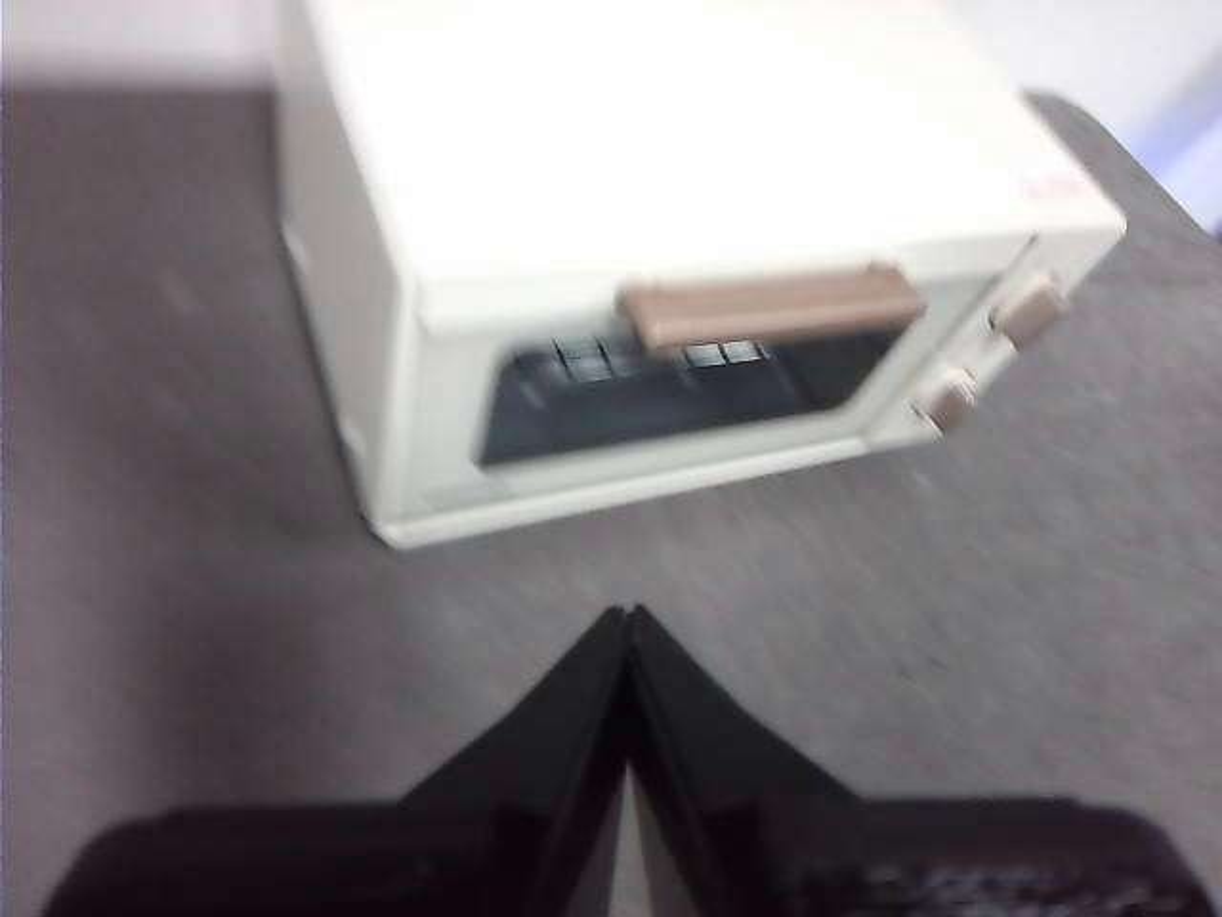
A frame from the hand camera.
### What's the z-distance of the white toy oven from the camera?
30.6 cm

